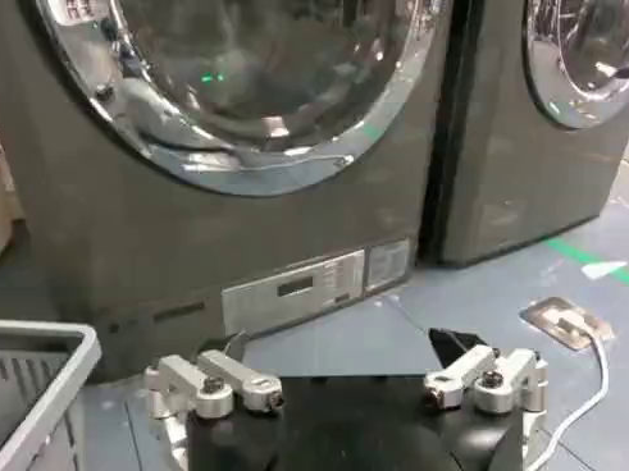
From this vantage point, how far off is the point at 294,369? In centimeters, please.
~70.8 centimeters
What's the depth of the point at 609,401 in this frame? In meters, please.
~0.637 meters
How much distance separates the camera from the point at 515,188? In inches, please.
~37.9 inches
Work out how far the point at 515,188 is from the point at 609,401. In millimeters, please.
~488 millimeters
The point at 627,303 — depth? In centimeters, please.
~86.7 centimeters
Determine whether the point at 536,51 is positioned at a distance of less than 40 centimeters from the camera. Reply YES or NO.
NO
